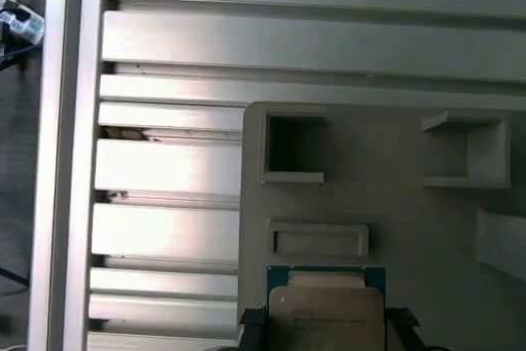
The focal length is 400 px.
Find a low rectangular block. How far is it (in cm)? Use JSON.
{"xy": [316, 238], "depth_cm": 22.5}
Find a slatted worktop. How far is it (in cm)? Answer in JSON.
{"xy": [282, 34], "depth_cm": 24.4}
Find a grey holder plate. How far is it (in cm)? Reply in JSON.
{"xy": [422, 226], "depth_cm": 23.7}
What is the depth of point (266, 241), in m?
0.226
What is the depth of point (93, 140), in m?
0.244
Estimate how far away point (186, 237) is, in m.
0.244
